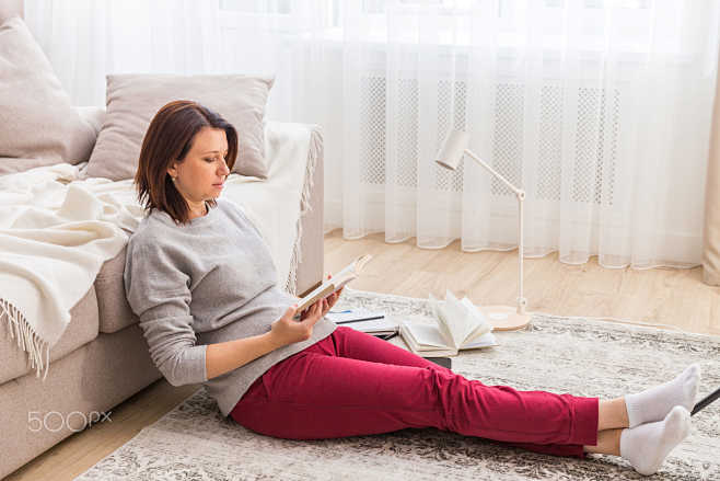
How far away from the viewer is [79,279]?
187 centimetres

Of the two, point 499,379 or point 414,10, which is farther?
point 414,10

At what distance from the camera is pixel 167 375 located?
6.21 ft

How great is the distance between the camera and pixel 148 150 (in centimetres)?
192

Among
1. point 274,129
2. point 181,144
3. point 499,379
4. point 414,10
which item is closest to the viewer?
point 181,144

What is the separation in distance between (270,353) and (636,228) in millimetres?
1913

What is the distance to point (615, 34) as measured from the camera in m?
3.19

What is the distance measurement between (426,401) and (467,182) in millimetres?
1819

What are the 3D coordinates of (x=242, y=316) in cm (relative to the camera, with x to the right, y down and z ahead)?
(-27, 17, 197)

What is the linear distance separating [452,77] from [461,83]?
0.07m

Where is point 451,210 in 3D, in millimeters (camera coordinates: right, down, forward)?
(387, -125, 3662)

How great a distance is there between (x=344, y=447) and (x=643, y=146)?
1.94m

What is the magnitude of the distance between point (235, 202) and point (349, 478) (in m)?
0.97

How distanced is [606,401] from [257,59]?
2439 millimetres

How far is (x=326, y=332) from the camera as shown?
6.61 feet

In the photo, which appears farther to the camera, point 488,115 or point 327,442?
point 488,115

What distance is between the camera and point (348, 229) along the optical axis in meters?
3.72

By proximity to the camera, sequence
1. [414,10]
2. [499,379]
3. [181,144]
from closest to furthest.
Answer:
[181,144] → [499,379] → [414,10]

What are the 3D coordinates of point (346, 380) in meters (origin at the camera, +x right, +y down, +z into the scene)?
(-0.03, 0.30, 1.86)

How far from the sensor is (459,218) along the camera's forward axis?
366 centimetres

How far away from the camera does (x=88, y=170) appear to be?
2.71 m

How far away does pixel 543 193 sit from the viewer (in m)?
3.46
